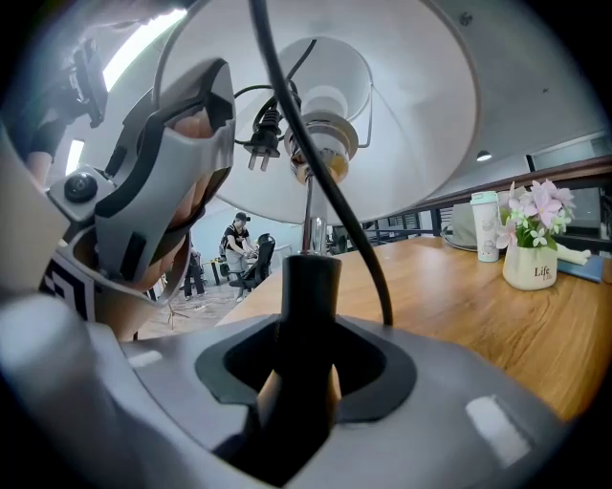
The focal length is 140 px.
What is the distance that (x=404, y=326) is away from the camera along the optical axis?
188 mm

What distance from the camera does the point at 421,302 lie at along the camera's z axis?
0.228m
